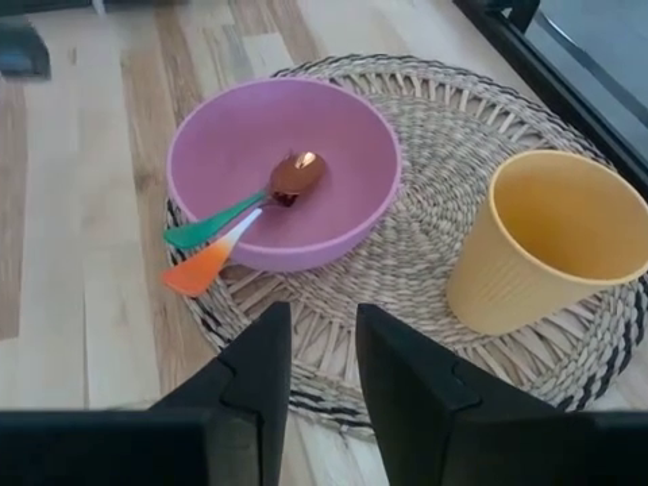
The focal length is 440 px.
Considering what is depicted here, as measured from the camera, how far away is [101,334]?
28.1 centimetres

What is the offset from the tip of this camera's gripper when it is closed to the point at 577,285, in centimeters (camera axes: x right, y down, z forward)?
(11.4, 0.1, 9.9)

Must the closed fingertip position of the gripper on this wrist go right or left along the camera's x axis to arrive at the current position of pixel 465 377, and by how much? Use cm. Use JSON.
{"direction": "right", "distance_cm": 2.1}

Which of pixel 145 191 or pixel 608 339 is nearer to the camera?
pixel 608 339

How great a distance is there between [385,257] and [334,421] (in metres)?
0.125

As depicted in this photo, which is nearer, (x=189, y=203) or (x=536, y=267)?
(x=536, y=267)

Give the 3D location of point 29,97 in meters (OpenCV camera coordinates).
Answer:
(-0.291, -0.143, 0.405)

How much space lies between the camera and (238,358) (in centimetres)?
7.3

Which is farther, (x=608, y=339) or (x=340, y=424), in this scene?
(x=608, y=339)

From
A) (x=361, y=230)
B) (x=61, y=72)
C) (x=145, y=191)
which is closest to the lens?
(x=361, y=230)

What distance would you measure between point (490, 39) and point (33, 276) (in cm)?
51.9

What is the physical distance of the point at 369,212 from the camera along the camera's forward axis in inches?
11.65

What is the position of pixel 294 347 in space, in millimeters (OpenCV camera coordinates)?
(-20, 68, 287)

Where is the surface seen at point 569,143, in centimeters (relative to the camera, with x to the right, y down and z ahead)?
(22.1, -9.0, 41.8)

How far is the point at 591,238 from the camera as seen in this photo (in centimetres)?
25.7

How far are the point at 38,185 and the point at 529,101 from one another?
46.2 centimetres

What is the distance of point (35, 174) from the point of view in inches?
13.86

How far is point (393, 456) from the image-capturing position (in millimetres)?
82

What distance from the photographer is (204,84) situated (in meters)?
0.435

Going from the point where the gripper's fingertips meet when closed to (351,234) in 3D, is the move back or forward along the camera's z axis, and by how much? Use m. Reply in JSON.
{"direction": "forward", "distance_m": 0.140}

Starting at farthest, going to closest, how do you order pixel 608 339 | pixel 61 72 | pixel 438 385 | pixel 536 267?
pixel 61 72 > pixel 608 339 > pixel 536 267 > pixel 438 385

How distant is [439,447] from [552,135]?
42.9cm

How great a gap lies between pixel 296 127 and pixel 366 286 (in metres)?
0.134

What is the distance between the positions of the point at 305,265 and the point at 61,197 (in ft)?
0.737

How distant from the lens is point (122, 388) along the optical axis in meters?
0.263

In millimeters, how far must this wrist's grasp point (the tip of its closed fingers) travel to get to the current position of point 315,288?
200

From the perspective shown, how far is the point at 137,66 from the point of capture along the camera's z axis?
444 mm
